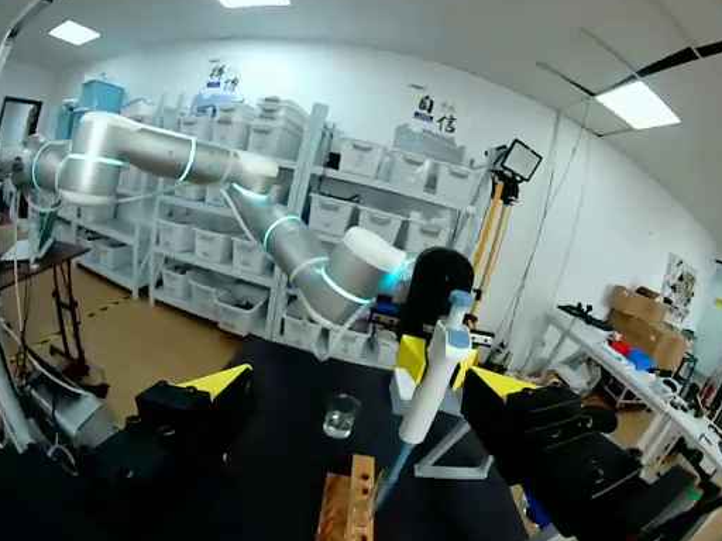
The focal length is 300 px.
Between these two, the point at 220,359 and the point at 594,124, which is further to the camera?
the point at 594,124

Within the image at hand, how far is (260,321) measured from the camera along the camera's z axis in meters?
2.11

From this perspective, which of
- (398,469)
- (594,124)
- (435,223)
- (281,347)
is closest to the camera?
(398,469)

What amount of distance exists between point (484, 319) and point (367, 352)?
1.18 meters

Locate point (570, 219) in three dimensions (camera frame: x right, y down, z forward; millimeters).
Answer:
(2029, -491, 2335)

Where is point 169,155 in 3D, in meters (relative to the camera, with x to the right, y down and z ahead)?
(-0.376, -0.225, 0.466)

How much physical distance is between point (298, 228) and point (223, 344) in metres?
1.78

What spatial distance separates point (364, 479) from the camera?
38.7 cm

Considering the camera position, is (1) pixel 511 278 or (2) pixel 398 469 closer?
(2) pixel 398 469

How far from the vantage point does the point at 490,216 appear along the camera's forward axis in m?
1.72

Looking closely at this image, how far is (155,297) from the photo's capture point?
2141mm

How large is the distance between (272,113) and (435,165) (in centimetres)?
115.5

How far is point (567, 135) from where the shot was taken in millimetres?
2148

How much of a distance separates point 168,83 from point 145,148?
9.698 feet

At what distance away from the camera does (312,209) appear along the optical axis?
184.8cm

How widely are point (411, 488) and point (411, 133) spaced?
93.76 inches

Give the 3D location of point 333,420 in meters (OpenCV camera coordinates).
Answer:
(-0.055, 0.301, 0.541)

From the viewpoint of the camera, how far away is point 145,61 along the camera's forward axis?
6.927 feet

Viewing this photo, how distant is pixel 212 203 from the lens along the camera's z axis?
6.517ft

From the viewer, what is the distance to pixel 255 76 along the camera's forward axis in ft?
7.14

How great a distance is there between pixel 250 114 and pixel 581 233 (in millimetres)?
3135

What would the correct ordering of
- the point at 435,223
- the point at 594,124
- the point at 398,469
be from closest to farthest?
1. the point at 398,469
2. the point at 435,223
3. the point at 594,124

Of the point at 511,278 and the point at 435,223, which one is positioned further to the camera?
the point at 511,278
